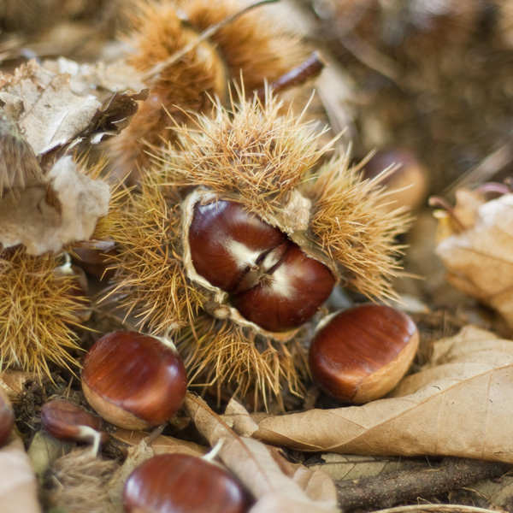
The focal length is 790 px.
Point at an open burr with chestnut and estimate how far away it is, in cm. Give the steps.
Location: (249, 244)
Endpoints: (162, 332), (339, 157)
Apparent span = sqrt((339 - 162)**2 + (332 - 157)**2) = 249 px
Real span ~ 6.9 cm
Depth = focal length * real span / apparent span = 790 * 6.9 / 249 = 21.9 cm
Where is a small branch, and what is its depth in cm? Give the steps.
Location: (415, 484)
Endpoints: (339, 498), (510, 465)
Apparent span = sqrt((510 - 339)**2 + (498 - 465)**2) = 174 px
Real span ~ 4.4 cm
Depth = focal length * real span / apparent span = 790 * 4.4 / 174 = 20.0 cm
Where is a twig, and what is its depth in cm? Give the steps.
Location: (296, 75)
Endpoints: (258, 97), (322, 61)
Apparent span = sqrt((322 - 258)**2 + (97 - 61)**2) = 73 px
Real span ~ 2.2 cm
Depth = focal length * real span / apparent span = 790 * 2.2 / 73 = 23.8 cm
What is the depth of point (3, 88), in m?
0.212
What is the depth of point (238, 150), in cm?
21.4
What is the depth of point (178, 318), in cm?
21.7
